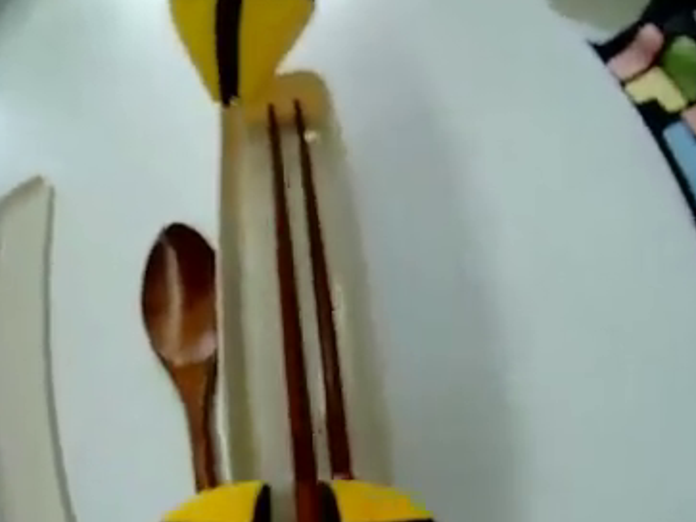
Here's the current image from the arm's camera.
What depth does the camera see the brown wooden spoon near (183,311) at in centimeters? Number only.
14.4
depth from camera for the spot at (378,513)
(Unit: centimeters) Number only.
8.2
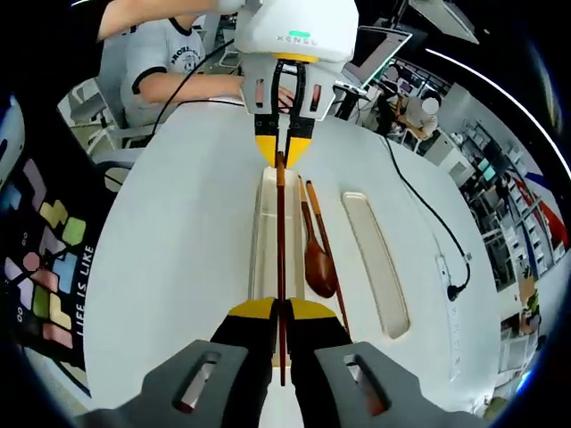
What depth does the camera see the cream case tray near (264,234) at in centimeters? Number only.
21.7
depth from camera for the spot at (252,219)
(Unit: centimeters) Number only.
22.6
